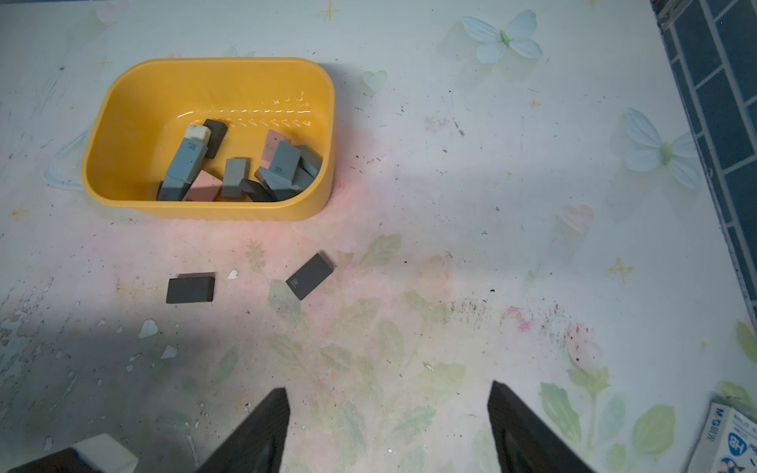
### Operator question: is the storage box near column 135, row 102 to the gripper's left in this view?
yes

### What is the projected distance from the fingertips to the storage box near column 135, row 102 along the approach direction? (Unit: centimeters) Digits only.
27.3

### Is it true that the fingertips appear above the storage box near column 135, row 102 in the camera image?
no

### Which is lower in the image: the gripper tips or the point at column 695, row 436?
the point at column 695, row 436

